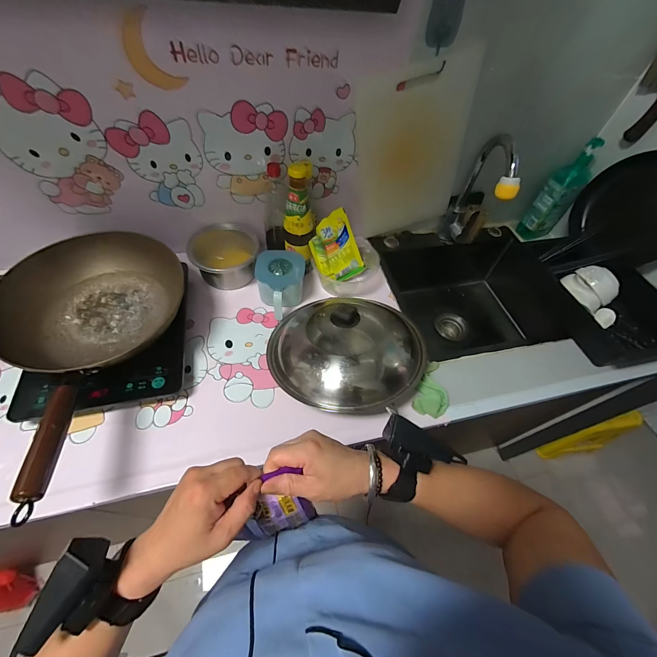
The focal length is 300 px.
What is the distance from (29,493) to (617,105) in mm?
1319

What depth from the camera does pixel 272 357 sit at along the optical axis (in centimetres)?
61.5

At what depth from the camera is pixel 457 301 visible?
1039 mm

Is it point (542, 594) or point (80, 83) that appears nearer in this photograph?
point (542, 594)

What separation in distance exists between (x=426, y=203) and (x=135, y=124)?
668 mm

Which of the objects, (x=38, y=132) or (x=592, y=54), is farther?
(x=592, y=54)

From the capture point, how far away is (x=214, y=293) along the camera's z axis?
2.458 ft

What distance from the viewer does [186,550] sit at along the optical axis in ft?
0.843

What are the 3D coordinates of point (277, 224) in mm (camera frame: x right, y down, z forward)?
(-127, -258, 758)

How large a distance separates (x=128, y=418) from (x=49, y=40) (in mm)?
604

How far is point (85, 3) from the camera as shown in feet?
1.409

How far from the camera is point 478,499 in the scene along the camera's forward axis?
1.074ft

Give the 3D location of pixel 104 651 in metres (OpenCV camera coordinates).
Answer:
(-0.192, 0.277, 0.260)

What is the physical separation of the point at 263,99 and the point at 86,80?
0.940 ft

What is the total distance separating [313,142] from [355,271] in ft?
0.992

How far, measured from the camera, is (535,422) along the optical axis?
113.8cm

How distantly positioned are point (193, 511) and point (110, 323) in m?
0.491

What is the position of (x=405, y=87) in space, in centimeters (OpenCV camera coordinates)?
(15.2, -47.5, 59.9)

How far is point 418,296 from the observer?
110.9 centimetres

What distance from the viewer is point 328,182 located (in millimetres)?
737

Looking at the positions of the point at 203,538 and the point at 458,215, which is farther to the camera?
the point at 458,215

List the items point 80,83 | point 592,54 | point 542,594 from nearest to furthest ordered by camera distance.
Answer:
1. point 542,594
2. point 80,83
3. point 592,54

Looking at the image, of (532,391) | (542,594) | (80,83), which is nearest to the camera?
(542,594)
